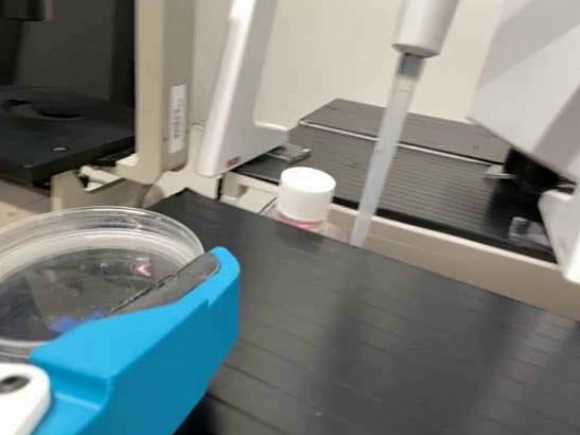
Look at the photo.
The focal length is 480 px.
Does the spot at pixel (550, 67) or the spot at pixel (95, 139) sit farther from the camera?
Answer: spot at pixel (550, 67)
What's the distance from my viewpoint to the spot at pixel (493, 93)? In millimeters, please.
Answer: 544
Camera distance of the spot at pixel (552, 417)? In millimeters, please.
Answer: 203
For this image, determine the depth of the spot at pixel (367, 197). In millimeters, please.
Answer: 359
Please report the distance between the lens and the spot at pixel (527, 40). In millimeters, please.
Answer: 484
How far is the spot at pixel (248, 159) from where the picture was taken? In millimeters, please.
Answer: 426
